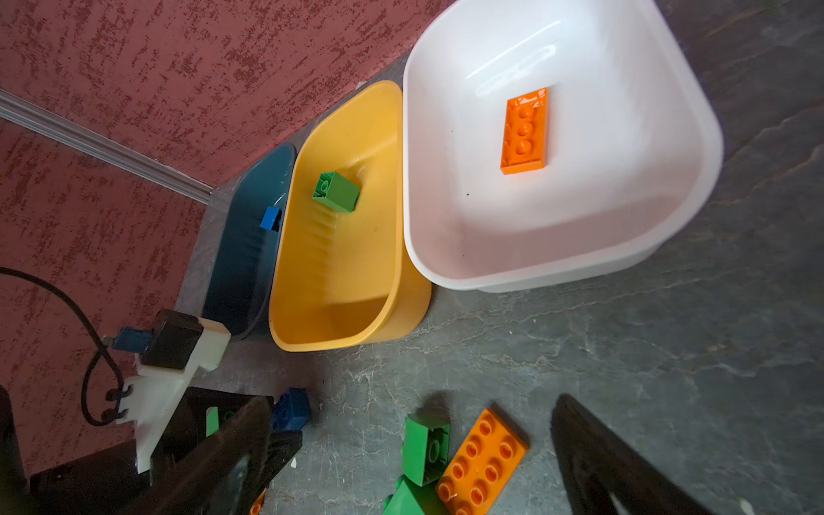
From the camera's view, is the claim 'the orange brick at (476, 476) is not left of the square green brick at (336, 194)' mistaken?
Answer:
no
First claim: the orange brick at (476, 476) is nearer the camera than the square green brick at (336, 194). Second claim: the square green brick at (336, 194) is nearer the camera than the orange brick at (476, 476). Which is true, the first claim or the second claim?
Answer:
the first claim
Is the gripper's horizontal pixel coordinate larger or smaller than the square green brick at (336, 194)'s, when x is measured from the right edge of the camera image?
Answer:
smaller
